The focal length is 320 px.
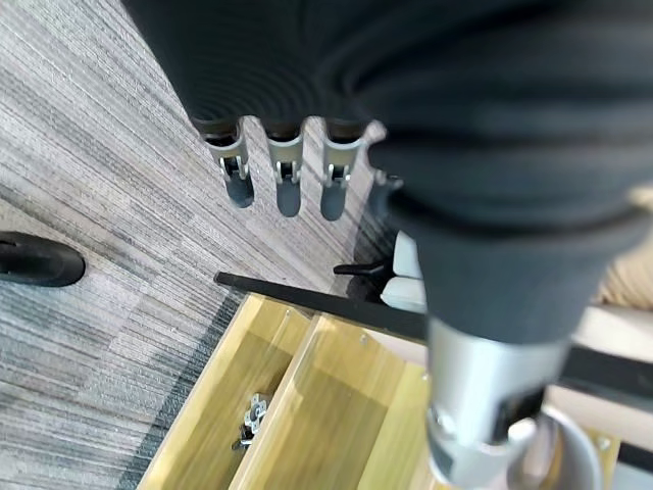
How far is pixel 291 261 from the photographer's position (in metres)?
0.701

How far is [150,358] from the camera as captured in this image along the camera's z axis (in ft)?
1.738

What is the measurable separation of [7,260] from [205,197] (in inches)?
11.01

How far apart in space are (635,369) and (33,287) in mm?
640

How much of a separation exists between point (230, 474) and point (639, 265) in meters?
0.839

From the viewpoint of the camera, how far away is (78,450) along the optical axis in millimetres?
476

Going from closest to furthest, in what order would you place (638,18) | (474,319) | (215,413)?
(638,18) < (474,319) < (215,413)

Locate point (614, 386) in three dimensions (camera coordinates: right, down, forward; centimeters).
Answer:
(15.2, 6.6, 16.9)

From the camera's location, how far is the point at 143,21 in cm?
5.6

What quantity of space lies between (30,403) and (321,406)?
41.5cm

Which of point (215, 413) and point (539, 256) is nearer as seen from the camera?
point (539, 256)

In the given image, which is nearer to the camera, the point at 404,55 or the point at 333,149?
the point at 404,55

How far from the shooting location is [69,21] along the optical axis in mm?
445

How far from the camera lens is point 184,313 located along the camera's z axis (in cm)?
55.8

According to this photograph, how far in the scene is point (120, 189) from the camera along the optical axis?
0.496 metres

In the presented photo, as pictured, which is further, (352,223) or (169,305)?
(352,223)

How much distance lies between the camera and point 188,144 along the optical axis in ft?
1.801

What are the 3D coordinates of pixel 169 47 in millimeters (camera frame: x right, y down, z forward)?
(-32, -43, 62)

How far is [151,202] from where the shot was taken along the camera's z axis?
0.522m

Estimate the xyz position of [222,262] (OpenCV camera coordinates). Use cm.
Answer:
(-20.9, -0.4, 59.9)

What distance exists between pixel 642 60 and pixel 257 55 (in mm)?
59

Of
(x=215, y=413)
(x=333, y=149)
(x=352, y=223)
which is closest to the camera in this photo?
(x=333, y=149)

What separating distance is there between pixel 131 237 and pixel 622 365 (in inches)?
23.41
